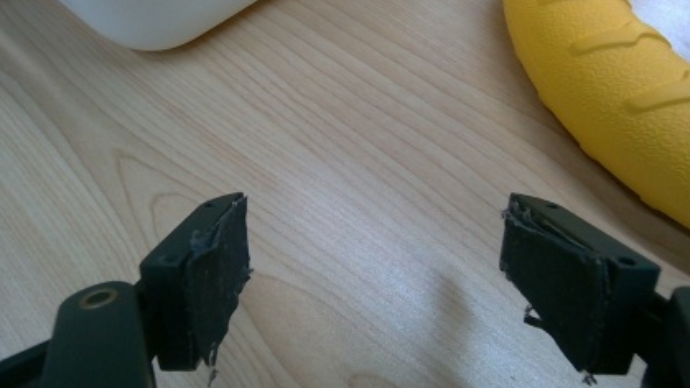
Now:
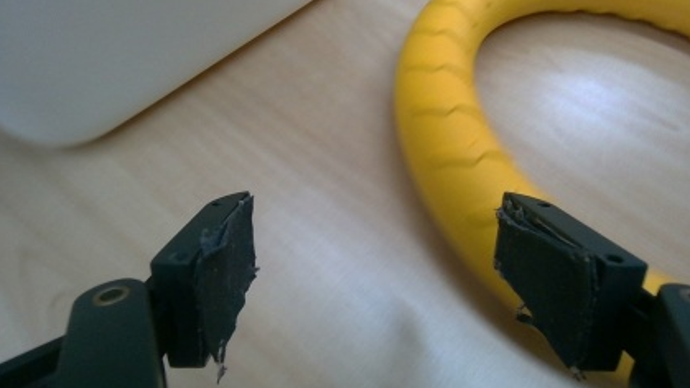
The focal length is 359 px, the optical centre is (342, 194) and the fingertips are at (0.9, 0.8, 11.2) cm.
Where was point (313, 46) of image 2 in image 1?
out of view
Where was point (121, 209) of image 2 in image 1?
[214, 114]
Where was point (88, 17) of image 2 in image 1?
out of view
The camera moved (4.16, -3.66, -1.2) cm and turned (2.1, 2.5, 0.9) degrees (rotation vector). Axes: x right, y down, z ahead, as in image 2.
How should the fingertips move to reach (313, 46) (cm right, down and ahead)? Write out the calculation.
In image 1: out of view, so can't triangulate
Depth by eye ≈ 23.2 cm
Right of the camera = (x - centre x) × depth / focal length = (313 - 342) × 23.2 / 359 = -1.9 cm
Down from the camera = (y - centre y) × depth / focal length = (46 - 194) × 23.2 / 359 = -9.6 cm
Offset = (right, down, depth) - fingertips = (-1.9, -9.6, 23.2) - (0.9, 0.8, 11.2) = (-2.8, -10.4, 12.0) cm
Is that point where the fingertips would close? no
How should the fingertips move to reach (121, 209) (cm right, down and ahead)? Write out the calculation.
In image 1: (214, 114)
Lens distortion: small
Without the rotation = (214, 114) rotated by (-2.1, -2.5, -0.9) degrees = (196, 129)
Parallax in y = 129 - 209 = -80 px
Pixels from centre = 129 - 194 = -65 px
Depth = (focal length × move down - pixels from centre × move ahead) / parallax = (359 × (-3.66) - (-65) × (-1.2)) / (-80) = (-1313.94 - 78) / (-80) = -1391.94 / (-80) = 17.4 cm
Right of the camera ≈ -10.9 cm
Down from the camera ≈ 0.7 cm
Offset = (right, down, depth) - fingertips = (-10.9, 0.7, 17.4) - (0.9, 0.8, 11.2) = (-11.8, -0.1, 6.2) cm
Is that point where the fingertips would close? no
